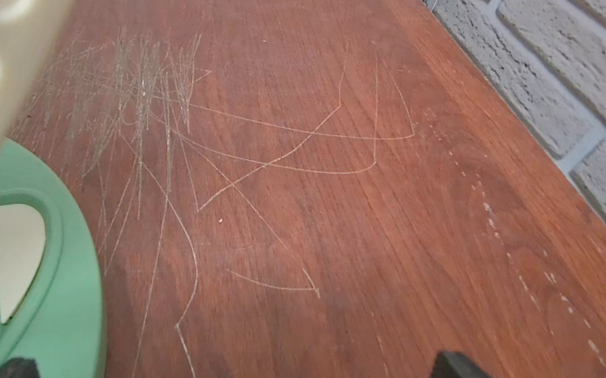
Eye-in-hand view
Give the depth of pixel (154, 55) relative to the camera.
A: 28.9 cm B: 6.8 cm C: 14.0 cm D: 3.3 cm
A
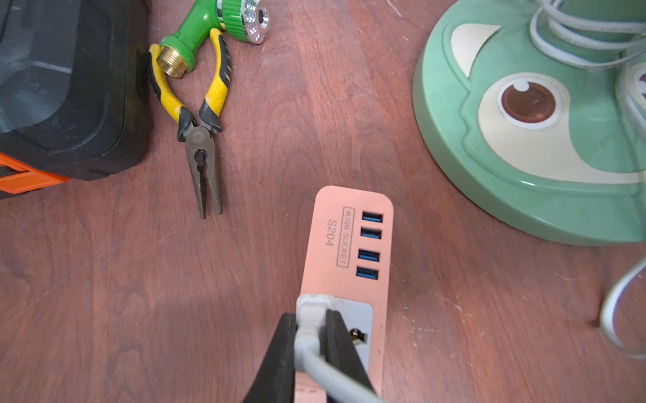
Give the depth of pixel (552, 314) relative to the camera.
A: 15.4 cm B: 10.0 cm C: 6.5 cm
A
